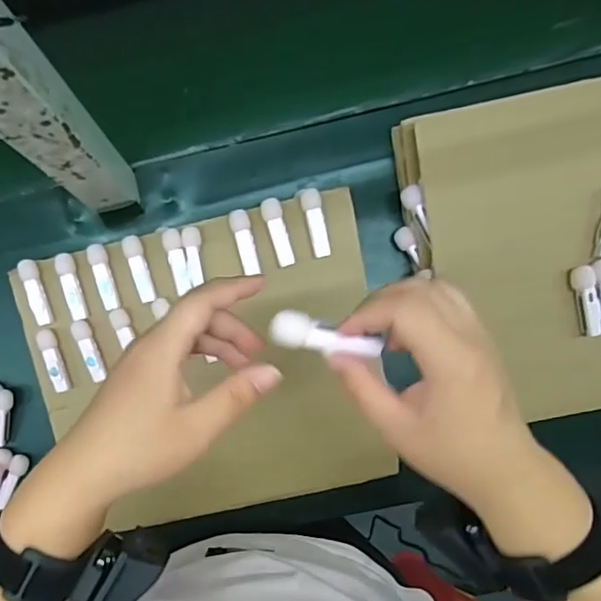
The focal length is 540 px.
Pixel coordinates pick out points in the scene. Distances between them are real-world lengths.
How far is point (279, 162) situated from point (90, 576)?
1.441ft

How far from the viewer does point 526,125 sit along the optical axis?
56.7 cm

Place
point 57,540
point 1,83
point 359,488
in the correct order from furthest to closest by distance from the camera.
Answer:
point 359,488
point 1,83
point 57,540

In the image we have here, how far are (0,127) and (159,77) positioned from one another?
262mm

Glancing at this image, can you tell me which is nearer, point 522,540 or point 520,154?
point 522,540

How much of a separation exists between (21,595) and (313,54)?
54.7cm

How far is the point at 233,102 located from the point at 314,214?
148mm

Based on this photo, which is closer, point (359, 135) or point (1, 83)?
point (1, 83)

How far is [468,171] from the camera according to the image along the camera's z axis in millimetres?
561

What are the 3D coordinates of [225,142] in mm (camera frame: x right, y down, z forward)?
(-80, -155, 590)

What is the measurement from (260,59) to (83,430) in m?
0.442

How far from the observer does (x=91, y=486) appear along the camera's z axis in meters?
0.260

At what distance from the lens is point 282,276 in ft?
1.806

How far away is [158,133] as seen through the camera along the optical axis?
1.838 ft

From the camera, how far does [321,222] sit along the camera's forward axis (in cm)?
55.1

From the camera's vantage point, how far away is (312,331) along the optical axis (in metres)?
0.308

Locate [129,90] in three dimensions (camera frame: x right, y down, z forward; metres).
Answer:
(-0.167, -0.194, 0.548)

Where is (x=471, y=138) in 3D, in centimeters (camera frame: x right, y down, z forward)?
(15.0, -13.9, 55.8)

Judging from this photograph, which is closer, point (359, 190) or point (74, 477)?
point (74, 477)

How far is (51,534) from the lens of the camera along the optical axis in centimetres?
25.6

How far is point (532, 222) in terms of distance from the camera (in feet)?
1.832

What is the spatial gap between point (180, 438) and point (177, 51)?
0.427 metres

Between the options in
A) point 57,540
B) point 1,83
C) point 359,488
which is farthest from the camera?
point 359,488
